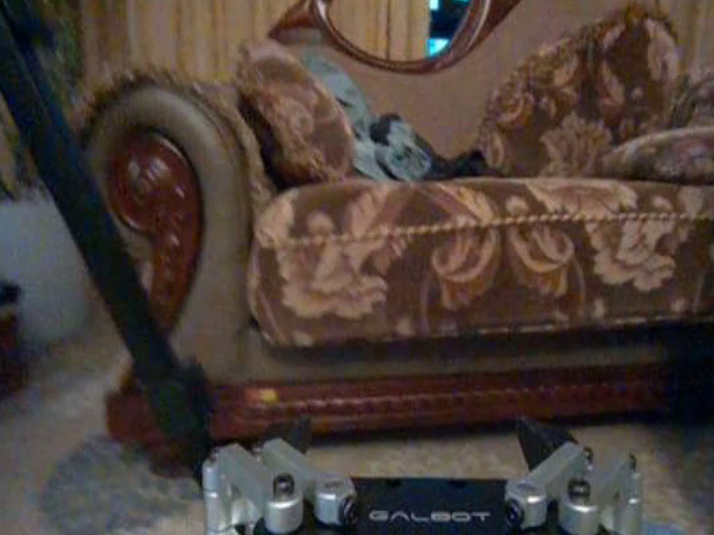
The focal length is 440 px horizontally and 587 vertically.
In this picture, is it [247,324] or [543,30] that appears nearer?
[247,324]

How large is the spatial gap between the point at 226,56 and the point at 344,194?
1590mm

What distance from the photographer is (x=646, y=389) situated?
992mm

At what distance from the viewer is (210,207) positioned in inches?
33.07

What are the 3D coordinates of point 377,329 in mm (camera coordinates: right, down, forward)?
(40, 88, 827)

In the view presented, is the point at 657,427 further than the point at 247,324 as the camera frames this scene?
Yes

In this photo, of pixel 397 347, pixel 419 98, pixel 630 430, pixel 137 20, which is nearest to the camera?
pixel 397 347

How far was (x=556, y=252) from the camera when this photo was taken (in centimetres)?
83.7

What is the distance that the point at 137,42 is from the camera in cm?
213.9

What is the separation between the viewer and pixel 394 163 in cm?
132.6

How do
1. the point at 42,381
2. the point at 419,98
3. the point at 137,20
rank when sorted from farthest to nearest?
the point at 137,20
the point at 419,98
the point at 42,381

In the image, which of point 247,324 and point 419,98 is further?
point 419,98

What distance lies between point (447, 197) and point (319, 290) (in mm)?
283

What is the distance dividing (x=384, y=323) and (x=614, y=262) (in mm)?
474

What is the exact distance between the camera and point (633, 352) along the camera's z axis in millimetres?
983

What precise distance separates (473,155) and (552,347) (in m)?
0.645

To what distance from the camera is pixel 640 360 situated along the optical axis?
991mm

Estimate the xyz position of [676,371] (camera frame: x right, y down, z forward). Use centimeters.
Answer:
(77.2, 18.9, 99.6)

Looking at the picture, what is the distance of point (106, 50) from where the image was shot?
212.9 centimetres

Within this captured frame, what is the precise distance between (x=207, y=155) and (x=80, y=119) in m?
0.195

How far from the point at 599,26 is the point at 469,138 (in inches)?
20.87

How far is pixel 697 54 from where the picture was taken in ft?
8.109

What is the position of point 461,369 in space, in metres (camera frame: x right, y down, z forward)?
(0.232, 0.169, 0.958)
